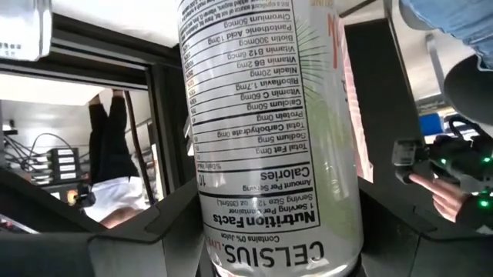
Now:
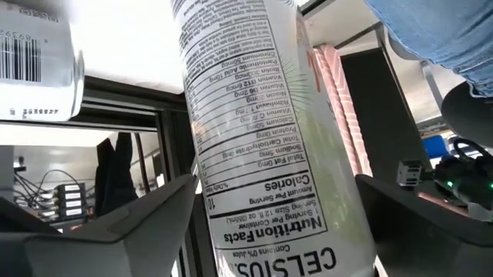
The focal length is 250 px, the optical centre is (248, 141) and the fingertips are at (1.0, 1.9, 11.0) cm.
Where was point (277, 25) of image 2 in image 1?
out of view
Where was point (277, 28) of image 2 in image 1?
out of view
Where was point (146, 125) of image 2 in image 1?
[136, 82]
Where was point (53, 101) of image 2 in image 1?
[14, 34]
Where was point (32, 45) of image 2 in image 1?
out of view
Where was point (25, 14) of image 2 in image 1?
out of view
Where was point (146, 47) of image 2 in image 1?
out of view
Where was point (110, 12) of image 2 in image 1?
out of view
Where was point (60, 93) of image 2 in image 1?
[22, 26]
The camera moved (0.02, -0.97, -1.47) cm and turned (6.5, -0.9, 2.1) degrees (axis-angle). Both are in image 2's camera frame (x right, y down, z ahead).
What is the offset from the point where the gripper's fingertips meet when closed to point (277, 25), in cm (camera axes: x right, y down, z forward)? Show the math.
Match in image 1: out of view, so can't triangulate
Depth by eye: about 9.0 cm
Right of the camera = (x - centre x) * depth / focal length = (277 - 248) * 9.0 / 250 = 1.0 cm
Down from the camera = (y - centre y) * depth / focal length = (25 - 141) * 9.0 / 250 = -4.2 cm
From the fingertips = (right, down, depth) - fingertips = (1.0, -4.2, 9.0) - (1.0, 1.9, 11.0) = (0.0, -6.1, -2.0) cm
Would the fingertips close on that exact spot? no
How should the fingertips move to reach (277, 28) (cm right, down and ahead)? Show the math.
Match in image 1: out of view, so can't triangulate
Depth by eye: about 9.0 cm
Right of the camera = (x - centre x) * depth / focal length = (277 - 248) * 9.0 / 250 = 1.0 cm
Down from the camera = (y - centre y) * depth / focal length = (28 - 141) * 9.0 / 250 = -4.1 cm
From the fingertips = (right, down, depth) - fingertips = (1.0, -4.1, 9.0) - (1.0, 1.9, 11.0) = (0.0, -6.0, -2.0) cm
Would the fingertips close on that exact spot? no
